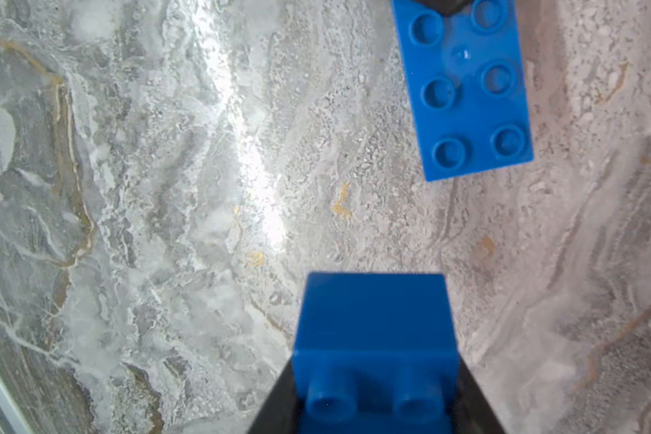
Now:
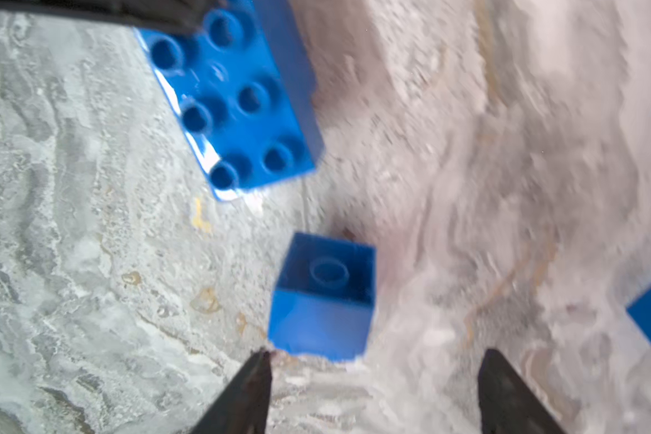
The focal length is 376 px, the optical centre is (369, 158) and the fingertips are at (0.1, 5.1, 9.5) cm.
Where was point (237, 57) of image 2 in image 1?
[487, 40]
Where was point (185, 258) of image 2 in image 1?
[315, 244]
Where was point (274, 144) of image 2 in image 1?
[509, 128]
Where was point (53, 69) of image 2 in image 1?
[243, 37]
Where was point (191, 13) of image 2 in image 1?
out of view
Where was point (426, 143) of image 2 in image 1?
[588, 159]
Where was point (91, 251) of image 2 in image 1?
[223, 223]
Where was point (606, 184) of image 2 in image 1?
out of view
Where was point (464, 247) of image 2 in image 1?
[604, 275]
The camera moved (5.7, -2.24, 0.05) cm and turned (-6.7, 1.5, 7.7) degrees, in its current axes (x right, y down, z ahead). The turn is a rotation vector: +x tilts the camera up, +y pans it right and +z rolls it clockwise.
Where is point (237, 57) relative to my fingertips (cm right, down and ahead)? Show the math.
In image 1: (487, 40)
Lens distortion: small
Without the rotation = (487, 40) rotated by (6.7, -1.5, -7.7) degrees = (461, -24)
Parallax in x = 461 - 237 = 224 px
Pixels from centre = 461 - 369 = 92 px
Depth = (focal length × move right - pixels from centre × move ahead) / parallax = (376 × 5.7 - 92 × 0.05) / 224 = (2143.2 - 4.6) / 224 = 2138.6 / 224 = 9.5 cm
Right of the camera ≈ -3.4 cm
Down from the camera ≈ -2.4 cm
Offset = (right, down, depth) - fingertips = (-3.4, -2.4, 9.5) - (0.1, 5.1, 9.5) = (-3.5, -7.5, 0.0) cm
Would the fingertips close on that exact spot? no
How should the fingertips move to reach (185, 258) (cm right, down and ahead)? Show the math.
In image 1: (315, 244)
Lens distortion: small
Without the rotation = (315, 244) rotated by (6.7, -1.5, -7.7) degrees = (315, 206)
Parallax in x = 315 - 185 = 130 px
Pixels from centre = 315 - 369 = -54 px
Depth = (focal length × move right - pixels from centre × move ahead) / parallax = (376 × 5.7 - (-54) × 0.05) / 130 = (2143.2 - (-2.7)) / 130 = 2145.9 / 130 = 16.5 cm
Right of the camera ≈ -8.1 cm
Down from the camera ≈ 4.1 cm
Offset = (right, down, depth) - fingertips = (-8.1, 4.1, 16.5) - (0.1, 5.1, 9.5) = (-8.2, -1.0, 7.0) cm
Would the fingertips close on that exact spot? no
